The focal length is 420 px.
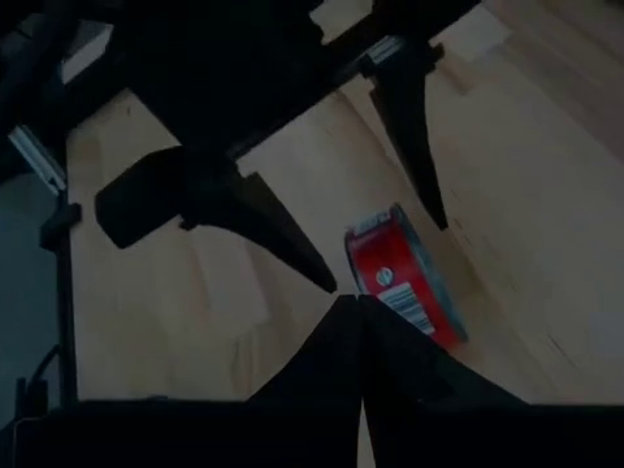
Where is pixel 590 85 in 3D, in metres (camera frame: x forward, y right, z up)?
(0.286, 0.191, 0.102)

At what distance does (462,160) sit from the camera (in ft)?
0.99

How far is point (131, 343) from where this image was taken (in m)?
0.36

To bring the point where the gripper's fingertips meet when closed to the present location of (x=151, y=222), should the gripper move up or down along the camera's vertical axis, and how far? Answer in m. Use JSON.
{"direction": "up", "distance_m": 0.024}

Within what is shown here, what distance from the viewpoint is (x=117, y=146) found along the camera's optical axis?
512mm

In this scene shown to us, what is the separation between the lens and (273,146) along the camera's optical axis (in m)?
0.40

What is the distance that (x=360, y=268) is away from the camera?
0.21 meters

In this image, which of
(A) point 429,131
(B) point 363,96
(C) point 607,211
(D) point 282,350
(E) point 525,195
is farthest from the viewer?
(B) point 363,96

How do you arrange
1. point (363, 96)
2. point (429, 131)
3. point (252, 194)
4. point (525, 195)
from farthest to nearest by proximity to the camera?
point (363, 96) → point (429, 131) → point (525, 195) → point (252, 194)

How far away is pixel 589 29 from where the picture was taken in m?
0.30

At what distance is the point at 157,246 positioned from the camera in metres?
0.40

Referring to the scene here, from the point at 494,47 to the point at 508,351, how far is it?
0.783 feet

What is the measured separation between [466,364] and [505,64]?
0.23m

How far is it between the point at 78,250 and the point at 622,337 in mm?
477

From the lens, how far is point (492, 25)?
1.131 feet

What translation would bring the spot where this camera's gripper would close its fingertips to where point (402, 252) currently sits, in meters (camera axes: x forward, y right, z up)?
(0.095, 0.032, 0.010)

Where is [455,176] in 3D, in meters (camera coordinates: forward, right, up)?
(0.300, 0.102, 0.041)

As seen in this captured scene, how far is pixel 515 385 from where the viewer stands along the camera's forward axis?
229 mm

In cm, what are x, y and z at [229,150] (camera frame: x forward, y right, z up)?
(17.3, -3.4, 3.4)

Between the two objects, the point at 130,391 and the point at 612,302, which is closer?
the point at 612,302

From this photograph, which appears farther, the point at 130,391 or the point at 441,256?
the point at 130,391

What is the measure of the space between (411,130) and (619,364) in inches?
6.48

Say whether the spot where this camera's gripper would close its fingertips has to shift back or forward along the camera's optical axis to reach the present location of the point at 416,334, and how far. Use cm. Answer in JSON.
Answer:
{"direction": "back", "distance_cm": 3.0}

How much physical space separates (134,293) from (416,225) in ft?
0.85

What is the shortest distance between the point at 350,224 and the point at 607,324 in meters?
0.17

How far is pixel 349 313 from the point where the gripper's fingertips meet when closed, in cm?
2.1

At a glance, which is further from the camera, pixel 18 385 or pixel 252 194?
pixel 18 385
